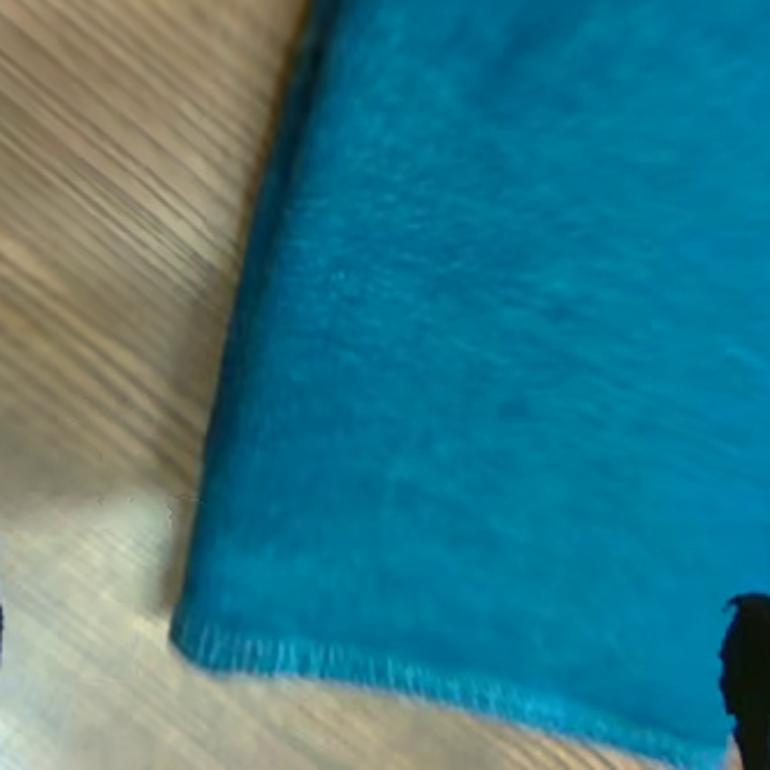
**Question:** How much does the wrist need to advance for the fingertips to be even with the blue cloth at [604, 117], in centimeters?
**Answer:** The blue cloth at [604, 117] is 17.1 centimeters ahead.

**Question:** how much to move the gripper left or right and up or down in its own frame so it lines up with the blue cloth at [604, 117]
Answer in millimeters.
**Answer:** You'd move 77 millimeters to the right and 36 millimeters up.

